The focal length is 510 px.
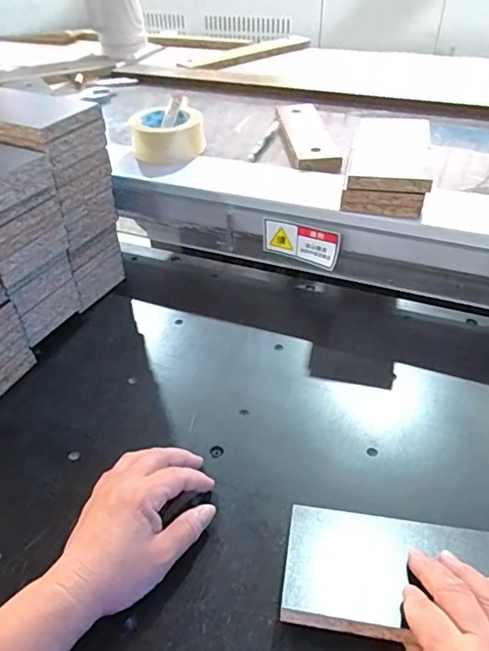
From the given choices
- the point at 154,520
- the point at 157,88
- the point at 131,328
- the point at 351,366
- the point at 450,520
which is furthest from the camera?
the point at 157,88

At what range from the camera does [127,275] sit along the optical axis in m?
0.73

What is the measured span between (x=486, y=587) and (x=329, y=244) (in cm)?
40.5

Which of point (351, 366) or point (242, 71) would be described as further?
point (242, 71)

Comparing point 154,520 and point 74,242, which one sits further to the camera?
point 74,242

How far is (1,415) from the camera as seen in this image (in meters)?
0.54

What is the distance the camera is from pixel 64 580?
13.51 inches

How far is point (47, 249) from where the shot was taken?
0.56 metres

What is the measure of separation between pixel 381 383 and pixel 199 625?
0.30 metres

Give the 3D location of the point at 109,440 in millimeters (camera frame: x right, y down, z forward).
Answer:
(-134, 114, 506)

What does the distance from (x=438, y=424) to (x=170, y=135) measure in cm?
54.2

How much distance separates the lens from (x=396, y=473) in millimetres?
466

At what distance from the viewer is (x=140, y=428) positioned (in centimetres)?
51.5

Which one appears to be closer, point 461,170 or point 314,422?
point 314,422

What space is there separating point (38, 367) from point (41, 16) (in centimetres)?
125.1

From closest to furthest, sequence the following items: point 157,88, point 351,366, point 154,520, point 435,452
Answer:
point 154,520
point 435,452
point 351,366
point 157,88

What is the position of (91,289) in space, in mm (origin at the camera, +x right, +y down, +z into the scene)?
(-202, -48, 671)

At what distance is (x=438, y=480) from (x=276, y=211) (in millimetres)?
366

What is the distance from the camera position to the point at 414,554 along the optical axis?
0.37m

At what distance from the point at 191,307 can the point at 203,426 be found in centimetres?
25.0

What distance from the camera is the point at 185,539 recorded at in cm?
39.3

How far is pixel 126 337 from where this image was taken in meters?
0.63

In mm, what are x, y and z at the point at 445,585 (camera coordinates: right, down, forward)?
(129, 167, 327)
